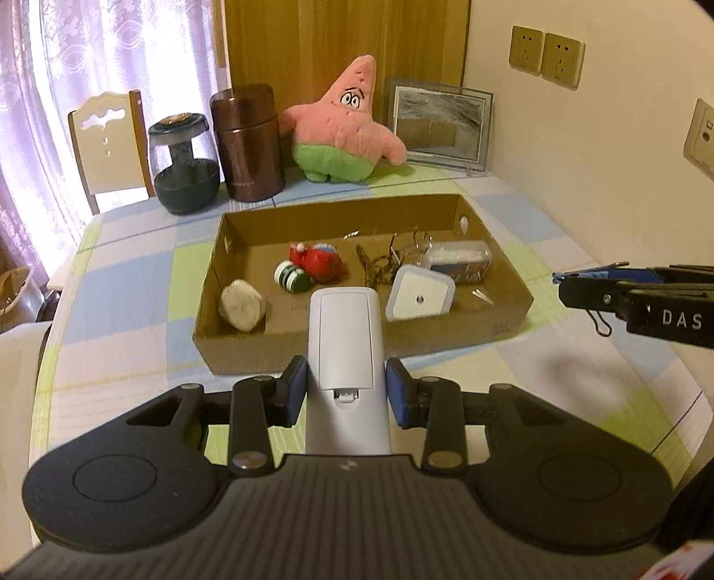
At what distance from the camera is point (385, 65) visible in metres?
0.559

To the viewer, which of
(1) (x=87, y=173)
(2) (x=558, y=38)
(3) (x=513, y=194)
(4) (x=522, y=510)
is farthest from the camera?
(1) (x=87, y=173)

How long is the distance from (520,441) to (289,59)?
2.081 feet

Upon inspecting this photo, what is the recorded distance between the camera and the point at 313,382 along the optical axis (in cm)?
14.4

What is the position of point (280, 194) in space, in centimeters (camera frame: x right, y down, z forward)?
(-11.9, -15.8, 57.0)

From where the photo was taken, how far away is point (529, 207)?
552 millimetres

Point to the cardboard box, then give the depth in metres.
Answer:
[267,354], 0.294 metres

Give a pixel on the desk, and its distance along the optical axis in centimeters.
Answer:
(134, 312), 36.7 centimeters

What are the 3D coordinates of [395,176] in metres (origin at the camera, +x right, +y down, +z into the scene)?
(0.091, -0.205, 0.610)

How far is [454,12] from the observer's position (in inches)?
19.75

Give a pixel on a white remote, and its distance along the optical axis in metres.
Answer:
[346,357], 0.149 metres

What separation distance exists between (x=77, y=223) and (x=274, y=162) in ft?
4.327

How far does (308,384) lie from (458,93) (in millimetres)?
646

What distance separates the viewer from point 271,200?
0.555 metres

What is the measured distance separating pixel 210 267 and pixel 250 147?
0.255 metres

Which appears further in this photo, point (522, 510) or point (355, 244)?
point (355, 244)

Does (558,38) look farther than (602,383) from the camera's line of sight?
Yes

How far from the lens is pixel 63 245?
122.0 cm

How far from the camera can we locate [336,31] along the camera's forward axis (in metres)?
0.484

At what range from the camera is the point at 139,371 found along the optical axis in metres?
0.309
